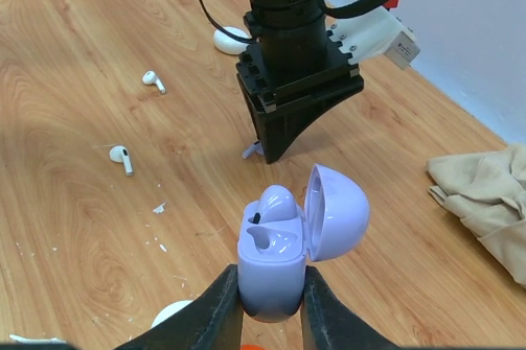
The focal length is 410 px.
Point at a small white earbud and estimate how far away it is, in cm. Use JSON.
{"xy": [118, 153], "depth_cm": 37.1}
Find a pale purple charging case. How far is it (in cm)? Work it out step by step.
Pixel: (329, 226)
Opposite edges: (239, 295), (345, 176)
Apparent size = √((345 - 239)² + (295 - 176)²) = 159 px
True size ≈ 4.8 cm
Distance from the camera = focal length × true size / apparent size = 410 × 4.8 / 159 = 12.4 cm
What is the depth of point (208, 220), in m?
0.357
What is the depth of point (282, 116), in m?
0.367
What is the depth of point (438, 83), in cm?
66.2
